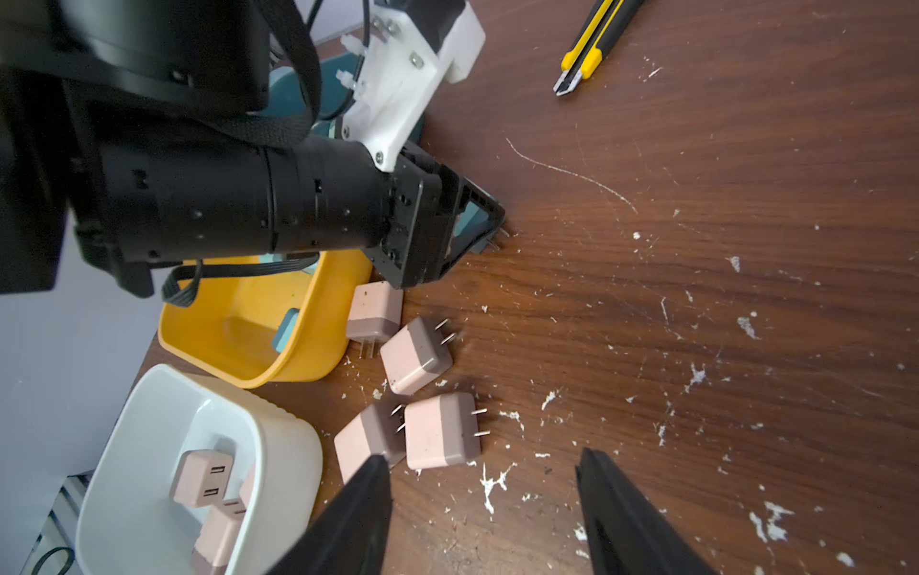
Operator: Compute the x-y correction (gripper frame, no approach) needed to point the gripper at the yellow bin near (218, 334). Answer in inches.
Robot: 12.7 inches left, 5.5 inches down.
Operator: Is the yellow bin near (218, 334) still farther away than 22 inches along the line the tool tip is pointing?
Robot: No.
